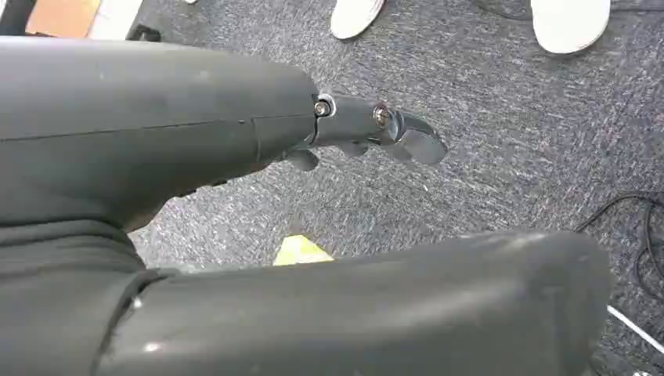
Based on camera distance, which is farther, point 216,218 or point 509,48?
point 216,218

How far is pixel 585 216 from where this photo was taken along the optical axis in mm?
340

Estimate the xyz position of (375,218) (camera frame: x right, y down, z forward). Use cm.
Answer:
(5.0, 3.9, 45.2)

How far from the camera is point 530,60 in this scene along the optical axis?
0.401m

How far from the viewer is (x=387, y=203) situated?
1.472ft

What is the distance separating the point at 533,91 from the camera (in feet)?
1.283

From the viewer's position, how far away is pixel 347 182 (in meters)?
0.484

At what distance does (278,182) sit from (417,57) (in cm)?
28.2

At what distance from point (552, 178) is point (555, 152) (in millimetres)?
30

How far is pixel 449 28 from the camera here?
0.462 metres

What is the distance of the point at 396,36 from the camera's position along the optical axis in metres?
0.501

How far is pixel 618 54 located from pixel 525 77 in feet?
0.291

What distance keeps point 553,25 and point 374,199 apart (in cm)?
29.6

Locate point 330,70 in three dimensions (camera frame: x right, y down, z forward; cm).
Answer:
(-1.2, -19.6, 54.8)

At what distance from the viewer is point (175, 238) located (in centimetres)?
63.0

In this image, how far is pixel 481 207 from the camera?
39.1cm

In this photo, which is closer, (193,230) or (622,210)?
(622,210)

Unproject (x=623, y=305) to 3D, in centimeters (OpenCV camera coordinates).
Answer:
(27.0, 10.9, 31.3)

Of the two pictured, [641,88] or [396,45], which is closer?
[641,88]

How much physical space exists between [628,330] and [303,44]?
58.3 centimetres

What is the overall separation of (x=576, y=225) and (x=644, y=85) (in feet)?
0.524
